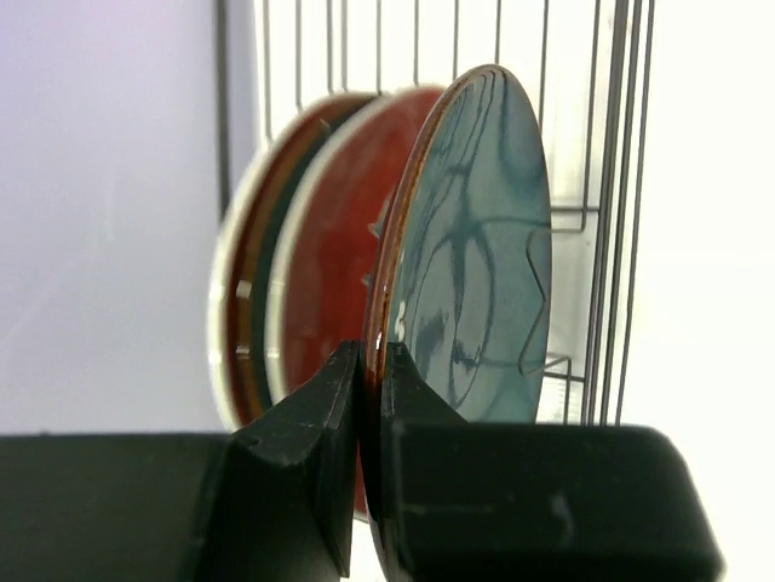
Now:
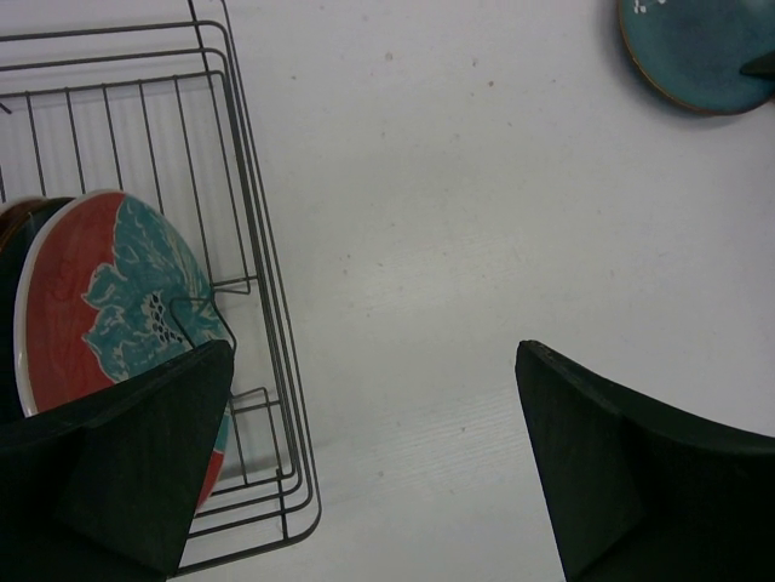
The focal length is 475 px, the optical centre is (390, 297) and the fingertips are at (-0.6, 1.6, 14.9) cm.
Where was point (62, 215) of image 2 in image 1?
[368, 115]
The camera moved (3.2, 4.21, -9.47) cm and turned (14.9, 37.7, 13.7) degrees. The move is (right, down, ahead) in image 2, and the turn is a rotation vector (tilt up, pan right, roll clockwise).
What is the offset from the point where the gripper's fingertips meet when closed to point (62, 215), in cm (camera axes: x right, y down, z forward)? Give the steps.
Same point in image 1: (368, 115)
Lens distortion: small
With the camera's turn undone = (368, 115) rotated by (-14.9, -37.7, -13.7) degrees = (-40, 272)
Disparity in x = -40 − 62 = -102 px
Pixels from centre = -40 − 390 = -430 px
Depth = (focal length × move right − pixels from centre × move ahead) ÷ disparity = (475 × 3.2 − (-430) × (-9.47)) ÷ (-102) = (1520 − 4072.1) ÷ (-102) = -2552.1 ÷ (-102) = 25.0 cm
Right of the camera ≈ -17.6 cm
Down from the camera ≈ -4.4 cm
Offset = (right, down, depth) − fingertips = (-17.6, -4.4, 25.0) − (-0.6, 1.6, 14.9) = (-17.0, -6.0, 10.1) cm
If I closed now, would that point be between the fingertips? no
